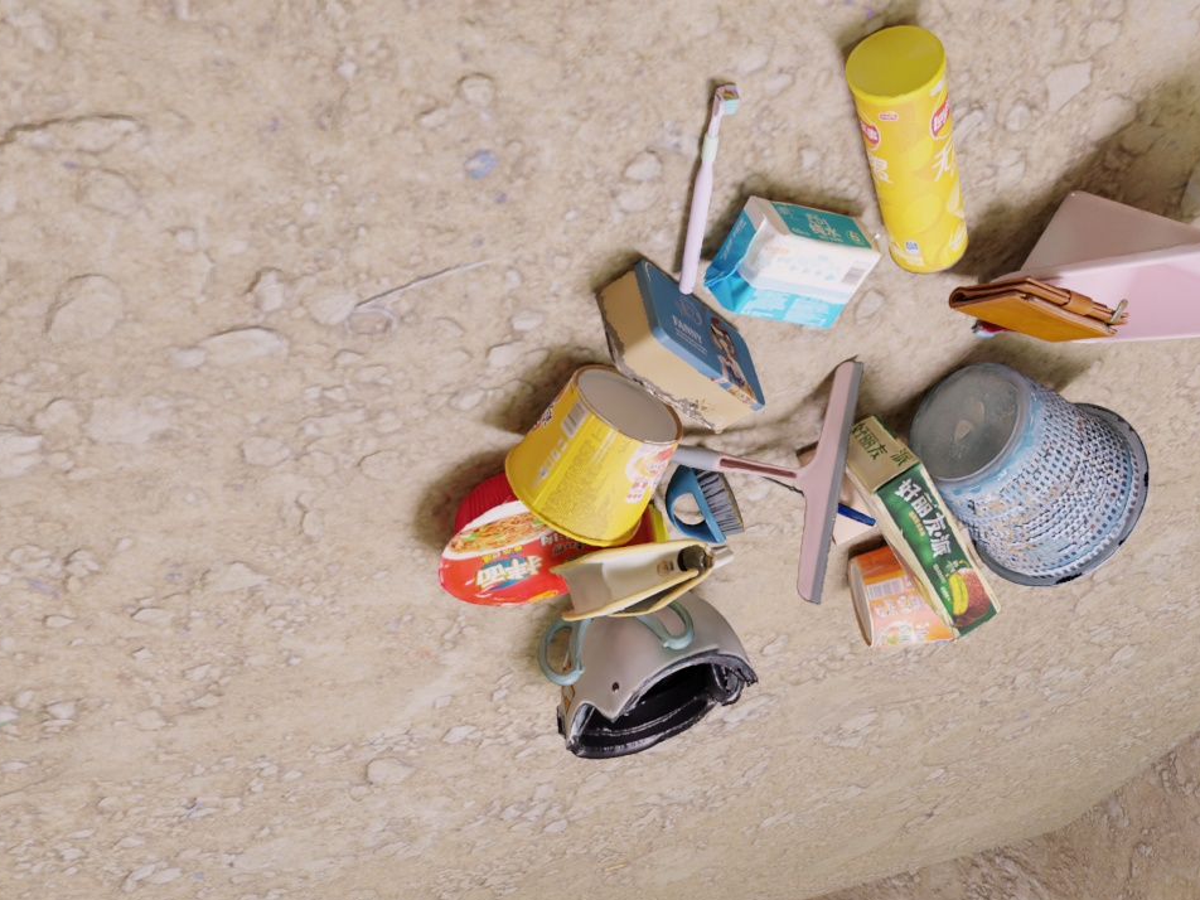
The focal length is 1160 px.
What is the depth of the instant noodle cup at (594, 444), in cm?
102.4
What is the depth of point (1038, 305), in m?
1.05
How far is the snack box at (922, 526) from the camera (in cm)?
122.1
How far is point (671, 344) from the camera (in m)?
0.95
